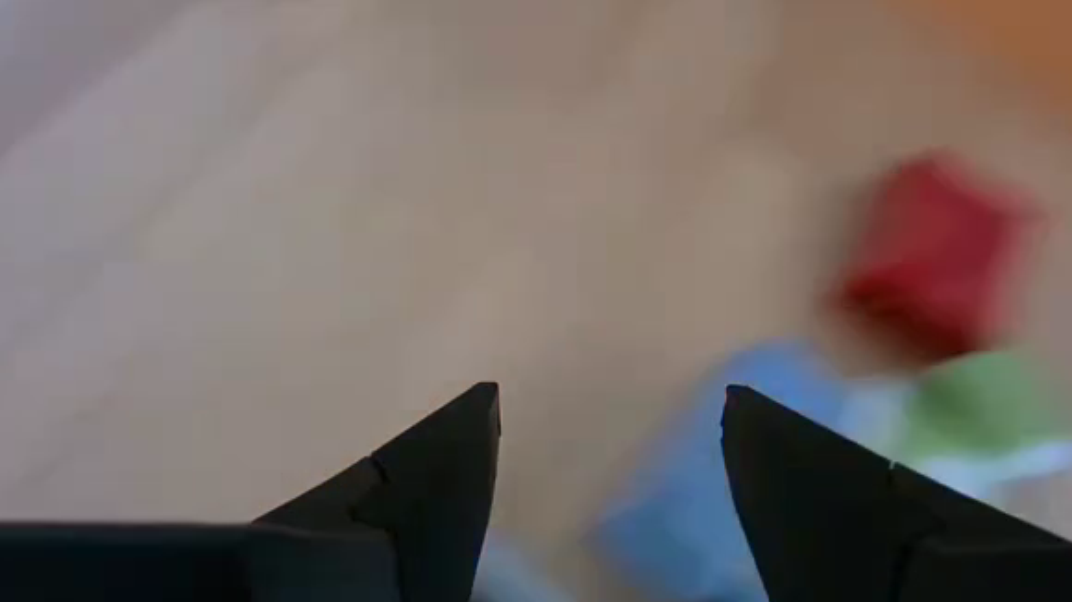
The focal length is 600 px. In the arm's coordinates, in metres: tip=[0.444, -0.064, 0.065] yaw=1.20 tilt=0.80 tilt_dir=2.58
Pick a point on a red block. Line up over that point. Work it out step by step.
Red block: pixel (943, 237)
Where the gripper would land: (543, 471)
Error right in the image ≈ 0.122 m
Error up in the image ≈ 0.071 m
Image right, in the arm's axes = (cos(yaw), sin(yaw)) = (cos(1.20), sin(1.20)) = (0.362, 0.932)
Image up, in the arm's axes = (-sin(yaw), cos(yaw)) = (-0.932, 0.362)
Move = error right × image right + error up × image up = 0.122 × (0.362, 0.932) + 0.071 × (-0.932, 0.362) = (-0.022, 0.139) m
Target = tip + move = (0.444, -0.064) + (-0.022, 0.139) = (0.422, 0.075) m
Length of the move = √((-0.022)² + 0.139²) = 0.141 m
Lined up before the move (within 0.02 m)? 0.141 ≥ 0.02, so no
